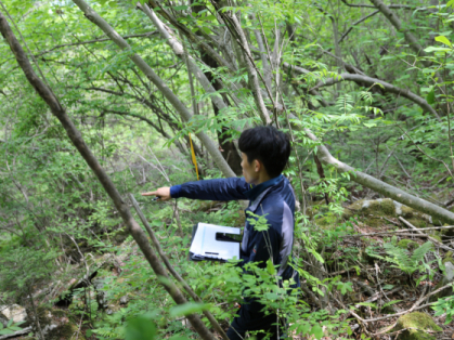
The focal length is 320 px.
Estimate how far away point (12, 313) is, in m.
4.54
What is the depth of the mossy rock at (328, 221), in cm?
424.6
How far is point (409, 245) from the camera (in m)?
3.64
